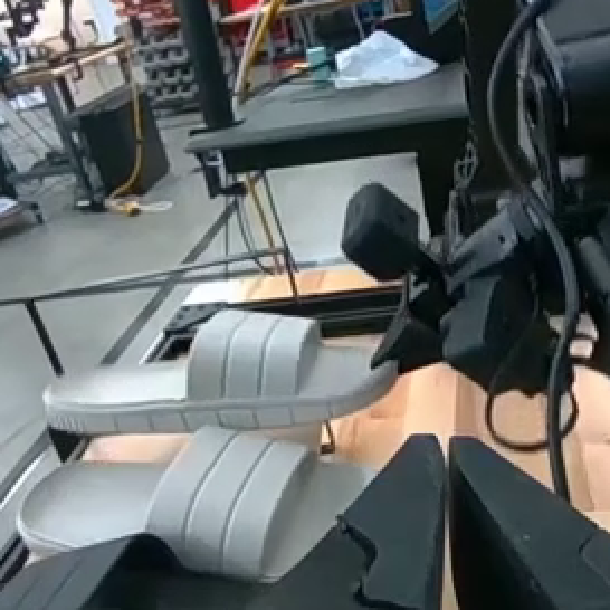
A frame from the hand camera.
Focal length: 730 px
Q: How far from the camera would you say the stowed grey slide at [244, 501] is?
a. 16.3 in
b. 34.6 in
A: a
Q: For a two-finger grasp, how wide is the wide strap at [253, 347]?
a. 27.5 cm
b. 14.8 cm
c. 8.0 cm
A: c
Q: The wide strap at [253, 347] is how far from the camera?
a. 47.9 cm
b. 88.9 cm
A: a
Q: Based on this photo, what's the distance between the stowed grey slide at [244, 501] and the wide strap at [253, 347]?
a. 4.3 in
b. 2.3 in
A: a
